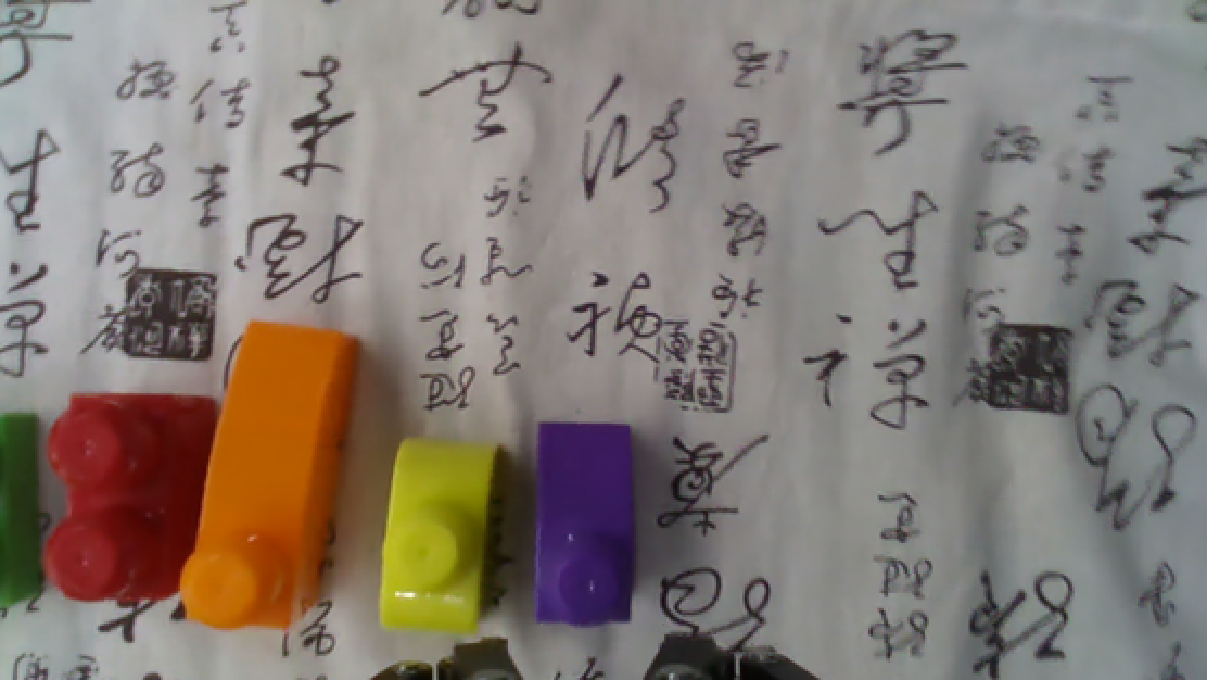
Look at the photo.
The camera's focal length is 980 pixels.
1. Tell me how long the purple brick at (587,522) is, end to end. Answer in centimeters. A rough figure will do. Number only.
7
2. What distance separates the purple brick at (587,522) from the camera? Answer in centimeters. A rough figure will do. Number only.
31
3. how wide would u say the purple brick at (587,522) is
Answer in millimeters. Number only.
30
